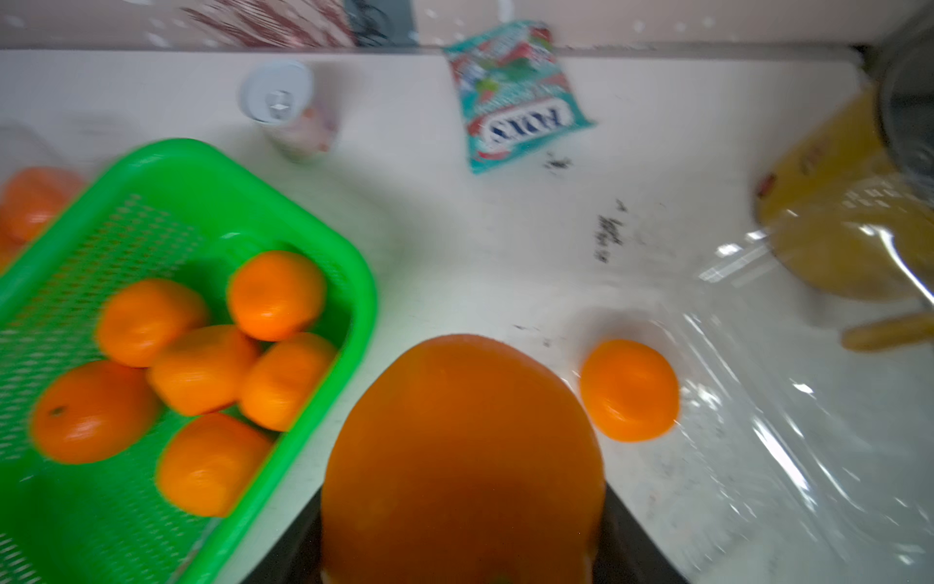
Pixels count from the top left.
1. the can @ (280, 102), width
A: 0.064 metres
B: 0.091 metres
A
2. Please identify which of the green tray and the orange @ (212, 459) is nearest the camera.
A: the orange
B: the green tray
A
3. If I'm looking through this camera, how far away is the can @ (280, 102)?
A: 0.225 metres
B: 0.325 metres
B
